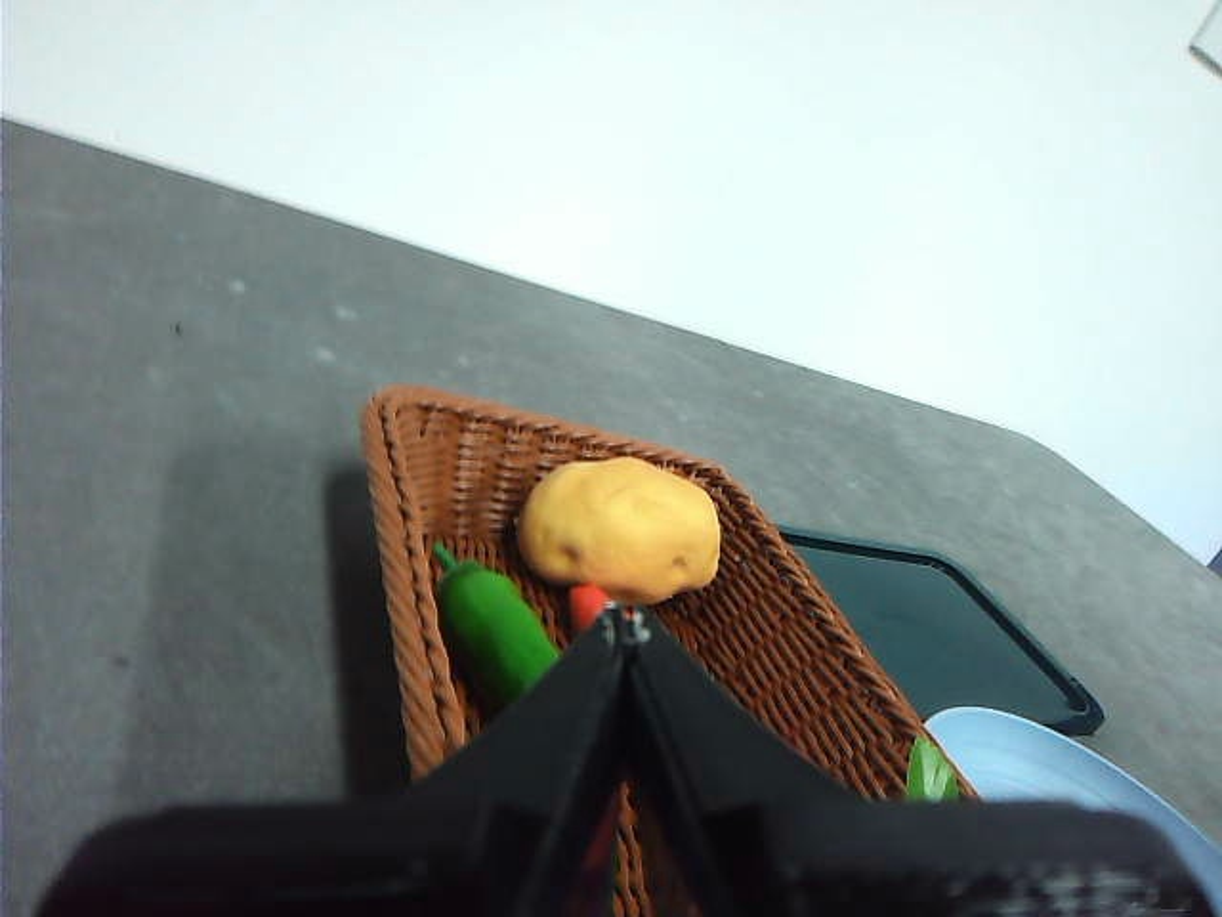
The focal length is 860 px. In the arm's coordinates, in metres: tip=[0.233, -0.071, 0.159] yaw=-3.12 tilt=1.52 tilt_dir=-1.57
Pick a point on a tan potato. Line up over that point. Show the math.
Tan potato: at (625, 526)
Going straight down, the gripper lands: below the image
Offset right in the image ≈ 0.036 m
Offset up in the image ≈ 0.215 m
Image right, in the arm's axes = (cos(yaw), sin(yaw)) = (cos(-3.12), sin(-3.12)) = (-1.000, -0.022)
Image up, in the arm's axes = (-sin(yaw), cos(yaw)) = (0.022, -1.000)
Move = offset right × image right + offset up × image up = 0.036 × (-1.000, -0.022) + 0.215 × (0.022, -1.000) = (-0.031, -0.216) m
New position = tip + move = (0.233, -0.071) + (-0.031, -0.216) = (0.202, -0.287) m
Length of the move = √((-0.031)² + (-0.216)²) = 0.218 m
Already lined up (within 0.02 m)? 0.218 ≥ 0.02, so no
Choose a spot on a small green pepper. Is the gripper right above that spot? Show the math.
Small green pepper: at (503, 644)
Going straight down, the gripper lands: below the image
Offset right in the image ≈ 0.002 m
Offset up in the image ≈ 0.143 m
Image right, in the arm's axes = (cos(yaw), sin(yaw)) = (cos(-3.12), sin(-3.12)) = (-1.000, -0.022)
Image up, in the arm's axes = (-sin(yaw), cos(yaw)) = (0.022, -1.000)
Move = offset right × image right + offset up × image up = 0.002 × (-1.000, -0.022) + 0.143 × (0.022, -1.000) = (0.001, -0.143) m
New position = tip + move = (0.233, -0.071) + (0.001, -0.143) = (0.234, -0.214) m
Length of the move = √(0.001² + (-0.143)²) = 0.143 m
Lined up (within 0.02 m)? 0.143 ≥ 0.02, so no
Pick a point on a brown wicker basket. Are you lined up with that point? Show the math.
Brown wicker basket: at (455, 463)
Going straight down, the gripper lands: below the image
Offset right in the image ≈ -0.038 m
Offset up in the image ≈ 0.256 m
Image right, in the arm's axes = (cos(yaw), sin(yaw)) = (cos(-3.12), sin(-3.12)) = (-1.000, -0.022)
Image up, in the arm's axes = (-sin(yaw), cos(yaw)) = (0.022, -1.000)
Move = offset right × image right + offset up × image up = -0.038 × (-1.000, -0.022) + 0.256 × (0.022, -1.000) = (0.044, -0.255) m
New position = tip + move = (0.233, -0.071) + (0.044, -0.255) = (0.277, -0.326) m
Length of the move = √(0.044² + (-0.255)²) = 0.259 m
Lined up (within 0.02 m)? 0.259 ≥ 0.02, so no
